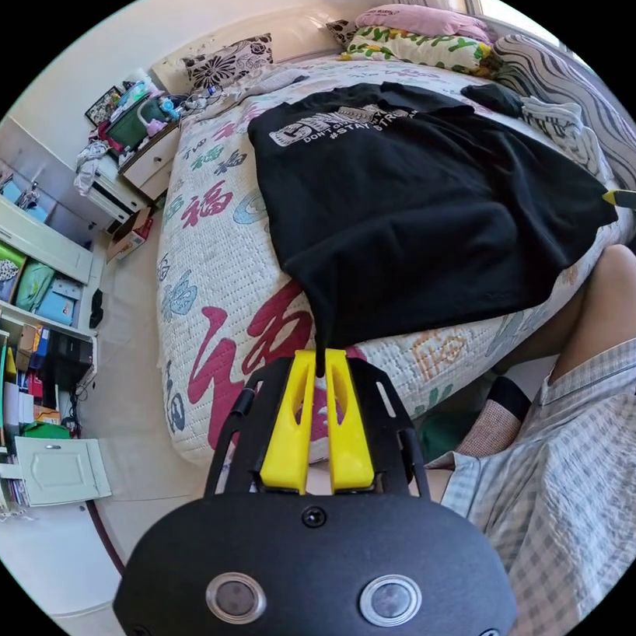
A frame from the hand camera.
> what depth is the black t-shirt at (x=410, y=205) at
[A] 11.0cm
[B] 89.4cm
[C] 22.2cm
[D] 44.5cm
[C] 22.2cm
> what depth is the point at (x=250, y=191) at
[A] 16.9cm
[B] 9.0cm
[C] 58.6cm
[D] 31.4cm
[D] 31.4cm
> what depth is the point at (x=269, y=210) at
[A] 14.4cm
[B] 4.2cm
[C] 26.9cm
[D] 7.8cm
[C] 26.9cm
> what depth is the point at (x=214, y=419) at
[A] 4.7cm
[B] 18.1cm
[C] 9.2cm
[B] 18.1cm
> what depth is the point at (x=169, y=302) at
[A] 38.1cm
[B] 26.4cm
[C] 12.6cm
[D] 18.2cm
[B] 26.4cm
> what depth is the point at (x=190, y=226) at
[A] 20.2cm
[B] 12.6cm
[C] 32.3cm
[C] 32.3cm
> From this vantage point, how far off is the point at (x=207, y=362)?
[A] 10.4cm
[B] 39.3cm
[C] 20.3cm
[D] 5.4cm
[C] 20.3cm
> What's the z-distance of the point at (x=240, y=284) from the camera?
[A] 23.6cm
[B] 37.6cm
[A] 23.6cm
